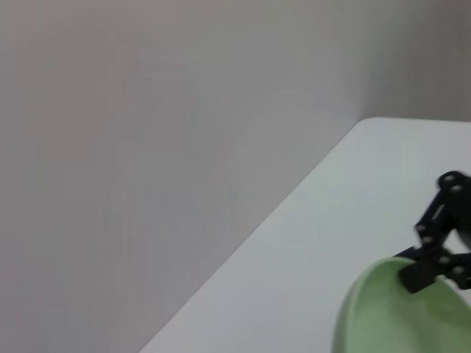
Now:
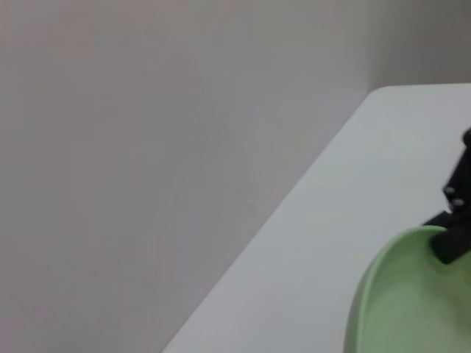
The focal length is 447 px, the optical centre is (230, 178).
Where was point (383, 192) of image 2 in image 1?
[362, 219]
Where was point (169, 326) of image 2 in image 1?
[142, 334]
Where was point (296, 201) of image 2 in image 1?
[277, 220]
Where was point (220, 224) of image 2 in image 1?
[201, 237]
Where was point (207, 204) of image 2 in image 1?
[190, 216]
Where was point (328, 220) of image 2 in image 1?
[307, 241]
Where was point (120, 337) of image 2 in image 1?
[92, 343]
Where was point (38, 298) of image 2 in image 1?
[14, 298]
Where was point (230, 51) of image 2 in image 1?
[225, 70]
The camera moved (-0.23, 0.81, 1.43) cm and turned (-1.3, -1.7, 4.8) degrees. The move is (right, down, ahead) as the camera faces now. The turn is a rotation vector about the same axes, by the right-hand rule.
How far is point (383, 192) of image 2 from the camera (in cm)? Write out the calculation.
In image 1: (362, 219)
Lens distortion: small
Without the rotation = (362, 219) rotated by (1.3, 1.7, -4.8) degrees = (379, 197)
Parallax in y = 197 - 192 = 5 px, too small to triangulate
Depth ≈ 66.1 cm
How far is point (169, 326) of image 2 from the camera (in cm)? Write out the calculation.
In image 1: (142, 334)
Lens distortion: small
Without the rotation = (142, 334) rotated by (1.3, 1.7, -4.8) degrees = (169, 328)
Parallax in y = 328 - 326 = 2 px, too small to triangulate
Depth ≈ 61.5 cm
